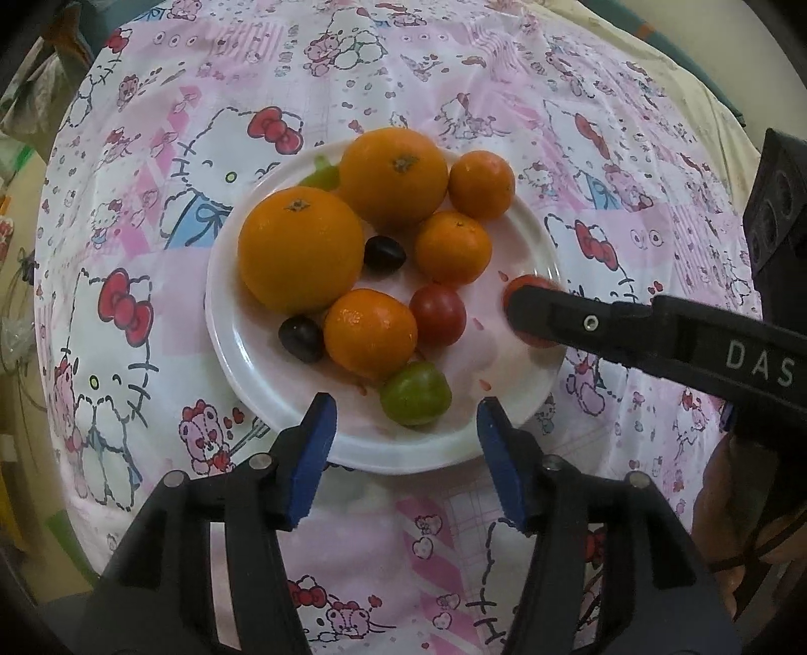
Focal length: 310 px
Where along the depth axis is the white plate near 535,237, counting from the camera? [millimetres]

approx. 181 mm

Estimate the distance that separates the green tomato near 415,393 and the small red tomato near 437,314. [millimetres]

approx. 40 mm

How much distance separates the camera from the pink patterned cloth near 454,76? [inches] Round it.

approx. 9 in

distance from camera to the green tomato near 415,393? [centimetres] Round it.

approx. 13 cm

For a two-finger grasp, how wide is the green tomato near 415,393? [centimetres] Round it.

approx. 3 cm

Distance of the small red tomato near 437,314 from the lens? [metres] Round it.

approx. 0.15 m

